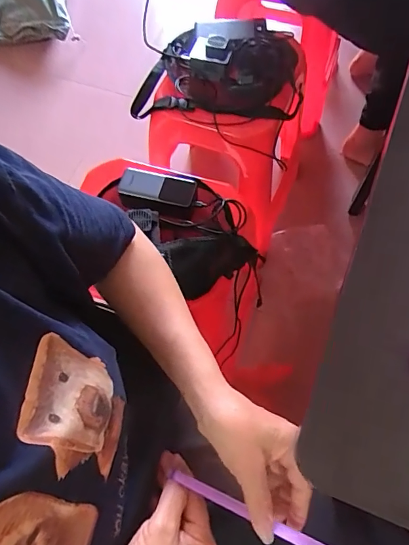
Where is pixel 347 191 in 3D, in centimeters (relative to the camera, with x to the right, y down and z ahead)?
(48.7, -27.5, 143.6)

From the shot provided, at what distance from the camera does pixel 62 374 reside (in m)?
0.299

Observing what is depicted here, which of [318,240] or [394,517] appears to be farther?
[318,240]

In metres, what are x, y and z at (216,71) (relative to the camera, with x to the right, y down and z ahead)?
(0.025, -0.410, 0.859)

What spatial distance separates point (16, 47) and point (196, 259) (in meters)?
1.507

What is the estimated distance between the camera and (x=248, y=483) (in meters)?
0.349

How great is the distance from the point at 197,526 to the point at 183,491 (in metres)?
0.030

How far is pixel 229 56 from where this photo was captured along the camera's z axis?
0.849 meters

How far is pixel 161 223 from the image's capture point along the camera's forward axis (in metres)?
0.710

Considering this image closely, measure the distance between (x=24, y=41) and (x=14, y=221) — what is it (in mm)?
1726

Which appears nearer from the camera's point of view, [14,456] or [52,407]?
[14,456]

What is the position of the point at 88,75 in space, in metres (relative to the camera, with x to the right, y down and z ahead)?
(-0.448, -0.758, 1.624)

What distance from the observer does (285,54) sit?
866 millimetres

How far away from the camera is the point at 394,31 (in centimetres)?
97.6

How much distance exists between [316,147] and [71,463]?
1403mm

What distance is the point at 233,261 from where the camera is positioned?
70.2 centimetres

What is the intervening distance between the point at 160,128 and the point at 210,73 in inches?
5.93

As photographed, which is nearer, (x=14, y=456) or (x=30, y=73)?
(x=14, y=456)

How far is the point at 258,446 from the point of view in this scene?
0.348m

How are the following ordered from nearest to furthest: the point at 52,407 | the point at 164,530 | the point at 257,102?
the point at 52,407, the point at 164,530, the point at 257,102

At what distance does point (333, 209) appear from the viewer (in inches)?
58.80

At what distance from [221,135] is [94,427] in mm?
676

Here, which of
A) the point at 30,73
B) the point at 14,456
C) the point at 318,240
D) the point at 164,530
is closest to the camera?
the point at 14,456
